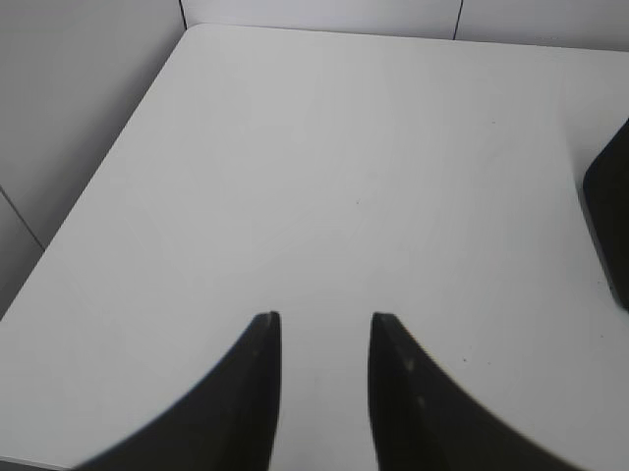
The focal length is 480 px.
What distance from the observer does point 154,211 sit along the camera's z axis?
1.518 feet

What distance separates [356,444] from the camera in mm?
330

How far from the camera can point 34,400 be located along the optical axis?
0.34 metres

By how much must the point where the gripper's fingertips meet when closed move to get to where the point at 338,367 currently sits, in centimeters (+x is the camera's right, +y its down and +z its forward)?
(1.4, 7.8, 24.7)

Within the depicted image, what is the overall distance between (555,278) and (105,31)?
510mm

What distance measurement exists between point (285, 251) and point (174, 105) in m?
0.26

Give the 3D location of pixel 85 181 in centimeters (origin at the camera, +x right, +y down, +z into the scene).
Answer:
(-25.0, -4.4, 52.2)

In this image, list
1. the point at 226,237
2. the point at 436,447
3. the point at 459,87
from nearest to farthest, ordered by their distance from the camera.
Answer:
the point at 436,447, the point at 226,237, the point at 459,87

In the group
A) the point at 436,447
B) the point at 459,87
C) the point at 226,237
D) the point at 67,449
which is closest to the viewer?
the point at 436,447

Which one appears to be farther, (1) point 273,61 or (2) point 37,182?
(1) point 273,61

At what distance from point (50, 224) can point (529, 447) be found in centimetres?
50.3

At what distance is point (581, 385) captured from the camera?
0.36 metres

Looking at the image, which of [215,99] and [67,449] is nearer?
[67,449]

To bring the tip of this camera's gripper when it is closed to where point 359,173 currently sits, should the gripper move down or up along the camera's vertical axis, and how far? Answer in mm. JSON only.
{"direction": "up", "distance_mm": 83}

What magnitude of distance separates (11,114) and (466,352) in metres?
0.42

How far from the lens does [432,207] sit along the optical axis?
18.77 inches

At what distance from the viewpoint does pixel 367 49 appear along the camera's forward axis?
26.24 inches

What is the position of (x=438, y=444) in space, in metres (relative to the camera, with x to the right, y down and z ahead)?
(0.017, 0.031, 0.067)

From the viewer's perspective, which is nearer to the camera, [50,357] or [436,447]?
[436,447]

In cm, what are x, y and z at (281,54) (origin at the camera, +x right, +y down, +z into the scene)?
(-4.8, -22.6, 65.4)

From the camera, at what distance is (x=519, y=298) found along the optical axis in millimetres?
412

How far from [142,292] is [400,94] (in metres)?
0.38

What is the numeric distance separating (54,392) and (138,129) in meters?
0.30

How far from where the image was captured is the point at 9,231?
0.43 metres

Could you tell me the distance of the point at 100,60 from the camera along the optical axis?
51.8cm

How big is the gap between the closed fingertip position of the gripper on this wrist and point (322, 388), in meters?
0.25

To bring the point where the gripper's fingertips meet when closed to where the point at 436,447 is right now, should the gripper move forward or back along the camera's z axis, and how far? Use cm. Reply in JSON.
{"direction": "back", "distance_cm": 5.4}
